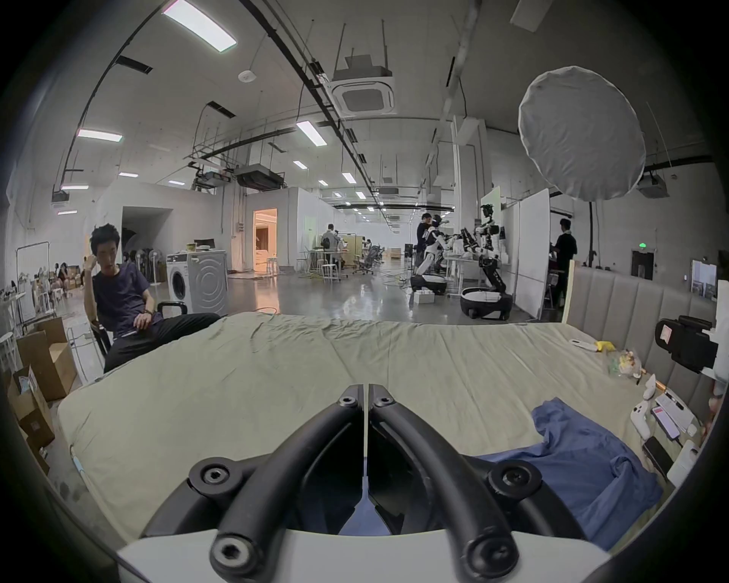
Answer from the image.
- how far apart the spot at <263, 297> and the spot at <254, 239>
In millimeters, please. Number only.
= 4202
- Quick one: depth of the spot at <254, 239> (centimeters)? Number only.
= 695.9
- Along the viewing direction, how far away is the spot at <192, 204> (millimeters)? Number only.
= 5179
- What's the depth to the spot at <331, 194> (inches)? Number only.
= 306.1
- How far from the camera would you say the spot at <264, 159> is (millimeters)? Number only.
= 5929
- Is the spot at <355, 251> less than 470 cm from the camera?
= no
